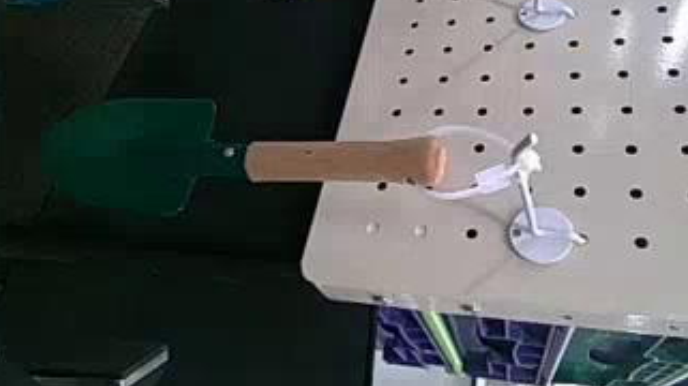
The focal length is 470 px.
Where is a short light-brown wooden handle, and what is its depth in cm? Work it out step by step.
Location: (397, 159)
Opposite edges: (345, 142), (345, 181)
Size in the image = 181 − 142 = 39 px
Physical size ≈ 1.6 cm
Depth = focal length × physical size ÷ size in the image = 470 × 1.6 ÷ 39 = 19.3 cm
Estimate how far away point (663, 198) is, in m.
0.246
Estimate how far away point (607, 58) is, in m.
0.303
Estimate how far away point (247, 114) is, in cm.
37.9
